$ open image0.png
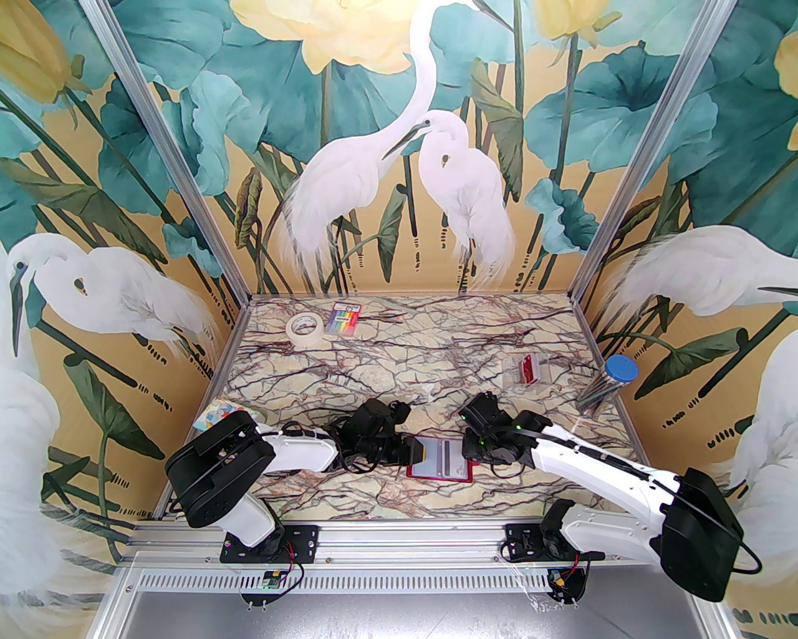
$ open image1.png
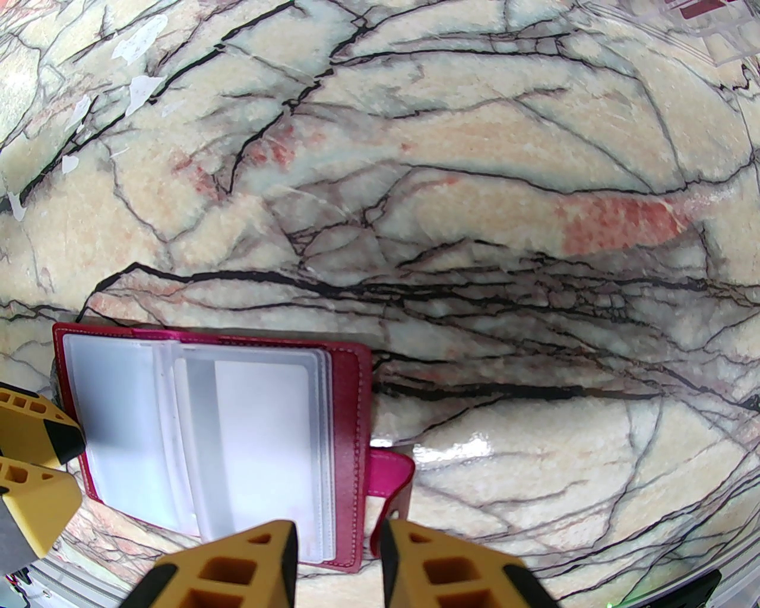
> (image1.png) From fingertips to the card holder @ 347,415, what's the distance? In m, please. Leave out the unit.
0.048
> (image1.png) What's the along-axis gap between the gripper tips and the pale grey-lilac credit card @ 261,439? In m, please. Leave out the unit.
0.046
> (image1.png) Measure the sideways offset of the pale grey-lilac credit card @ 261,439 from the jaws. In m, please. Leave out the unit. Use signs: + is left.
0.033
